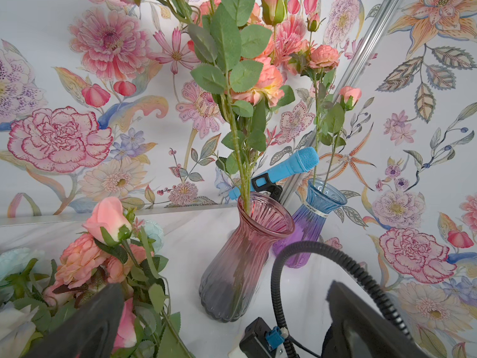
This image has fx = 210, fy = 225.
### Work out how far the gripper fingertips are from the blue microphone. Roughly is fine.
Approximately 40 cm.

